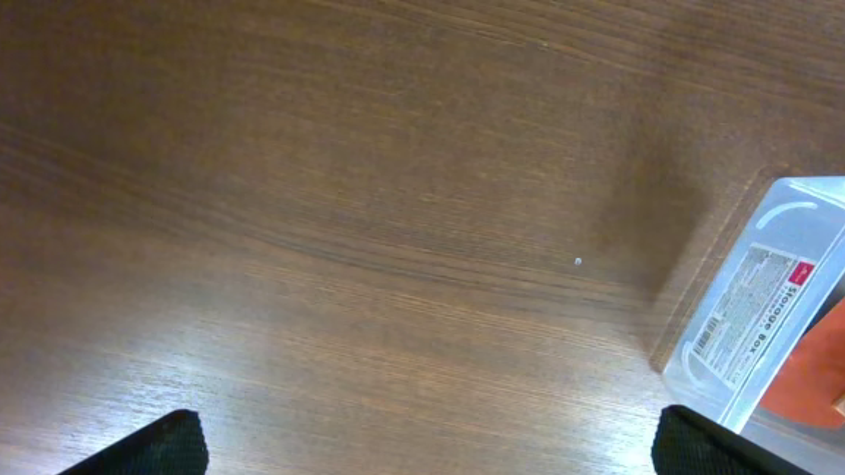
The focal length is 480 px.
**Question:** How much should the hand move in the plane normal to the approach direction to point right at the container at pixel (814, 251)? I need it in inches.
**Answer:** right by 7.8 inches, then down by 1.1 inches

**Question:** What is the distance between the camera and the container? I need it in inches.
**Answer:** 9.6 inches

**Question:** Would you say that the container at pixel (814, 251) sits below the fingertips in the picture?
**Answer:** no

